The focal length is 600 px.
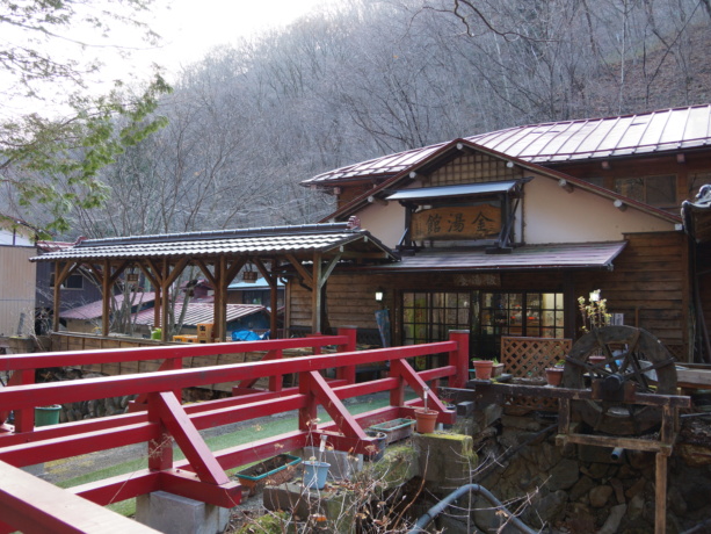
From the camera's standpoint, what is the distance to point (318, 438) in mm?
5054

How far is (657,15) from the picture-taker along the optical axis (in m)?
33.6

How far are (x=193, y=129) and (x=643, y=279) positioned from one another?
1518cm

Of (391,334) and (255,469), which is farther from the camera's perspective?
(391,334)

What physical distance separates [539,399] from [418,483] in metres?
3.86

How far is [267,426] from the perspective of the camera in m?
8.06

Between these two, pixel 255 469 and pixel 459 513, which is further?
pixel 459 513

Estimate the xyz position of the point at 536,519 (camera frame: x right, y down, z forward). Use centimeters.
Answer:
(277, 386, 922)

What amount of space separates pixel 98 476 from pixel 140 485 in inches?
92.5

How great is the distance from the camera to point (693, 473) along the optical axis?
853 centimetres

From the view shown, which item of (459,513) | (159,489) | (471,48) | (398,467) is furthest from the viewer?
(471,48)

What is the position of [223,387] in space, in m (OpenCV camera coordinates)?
(-2.76, 2.50, 12.45)

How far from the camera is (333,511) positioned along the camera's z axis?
4.02 metres

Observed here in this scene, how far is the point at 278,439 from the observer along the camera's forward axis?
473cm

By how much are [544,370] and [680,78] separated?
82.0 ft

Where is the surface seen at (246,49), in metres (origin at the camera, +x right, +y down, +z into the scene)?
(-6.59, -13.14, 36.10)

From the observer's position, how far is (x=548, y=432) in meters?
9.69

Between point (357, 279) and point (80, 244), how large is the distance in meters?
8.37

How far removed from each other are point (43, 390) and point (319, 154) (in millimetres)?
29009

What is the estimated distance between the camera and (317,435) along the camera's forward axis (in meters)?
5.04

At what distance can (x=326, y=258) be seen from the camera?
42.2 ft

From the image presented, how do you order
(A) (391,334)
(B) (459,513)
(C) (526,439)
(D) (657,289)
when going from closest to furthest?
(B) (459,513), (C) (526,439), (D) (657,289), (A) (391,334)

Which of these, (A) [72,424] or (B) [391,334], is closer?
(A) [72,424]
